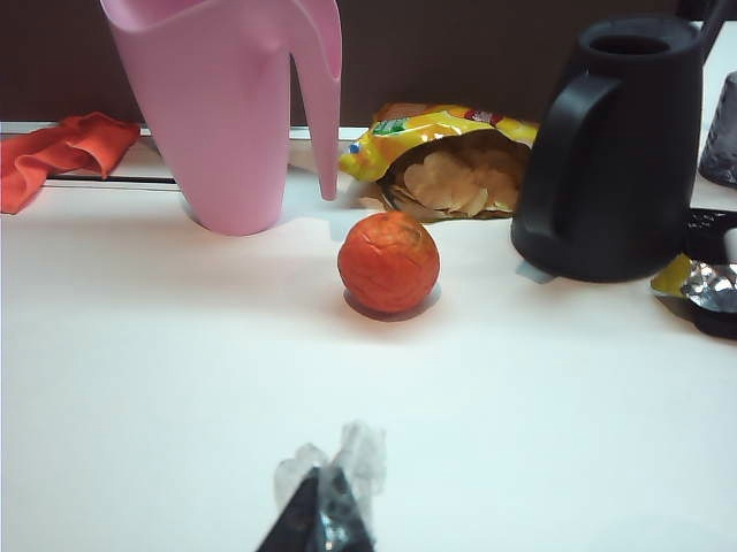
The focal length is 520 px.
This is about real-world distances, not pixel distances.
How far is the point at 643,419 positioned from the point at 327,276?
0.817 ft

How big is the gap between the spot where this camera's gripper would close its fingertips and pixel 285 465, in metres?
0.210

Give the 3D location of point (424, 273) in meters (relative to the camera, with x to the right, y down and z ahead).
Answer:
(0.035, -0.001, 0.367)

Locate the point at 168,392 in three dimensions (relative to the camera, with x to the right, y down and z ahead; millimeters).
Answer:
(-132, 76, 337)

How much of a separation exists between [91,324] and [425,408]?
26.0 cm

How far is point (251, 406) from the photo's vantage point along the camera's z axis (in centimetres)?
32.5

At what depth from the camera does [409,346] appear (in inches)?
14.32

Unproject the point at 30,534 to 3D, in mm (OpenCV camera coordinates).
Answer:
(-173, 131, 262)

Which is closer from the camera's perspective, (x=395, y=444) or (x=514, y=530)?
(x=514, y=530)

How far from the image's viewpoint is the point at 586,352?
353 mm

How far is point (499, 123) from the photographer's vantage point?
50.2 cm

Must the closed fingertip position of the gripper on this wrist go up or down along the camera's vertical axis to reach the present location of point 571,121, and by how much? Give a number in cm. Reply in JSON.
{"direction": "up", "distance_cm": 13.6}

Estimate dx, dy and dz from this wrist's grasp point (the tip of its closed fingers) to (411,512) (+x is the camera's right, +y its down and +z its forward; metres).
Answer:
(0.027, 0.083, 0.170)

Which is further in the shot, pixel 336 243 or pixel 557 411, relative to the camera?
pixel 336 243

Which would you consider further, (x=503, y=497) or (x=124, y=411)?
(x=124, y=411)

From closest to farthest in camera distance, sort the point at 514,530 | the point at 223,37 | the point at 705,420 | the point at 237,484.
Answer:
1. the point at 514,530
2. the point at 237,484
3. the point at 705,420
4. the point at 223,37

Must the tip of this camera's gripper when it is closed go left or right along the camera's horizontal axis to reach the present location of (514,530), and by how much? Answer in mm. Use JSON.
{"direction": "right", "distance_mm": 76}

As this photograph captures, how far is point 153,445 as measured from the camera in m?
0.305

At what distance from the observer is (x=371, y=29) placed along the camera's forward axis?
58.8cm

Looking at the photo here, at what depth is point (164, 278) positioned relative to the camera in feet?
1.449

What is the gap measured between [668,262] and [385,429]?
27.5 cm

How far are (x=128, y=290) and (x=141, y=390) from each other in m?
0.120

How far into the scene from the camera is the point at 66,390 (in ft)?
1.123

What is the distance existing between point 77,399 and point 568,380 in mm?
312

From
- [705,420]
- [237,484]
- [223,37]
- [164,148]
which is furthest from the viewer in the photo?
[164,148]

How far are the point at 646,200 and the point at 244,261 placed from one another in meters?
0.323

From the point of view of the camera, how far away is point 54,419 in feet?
1.059
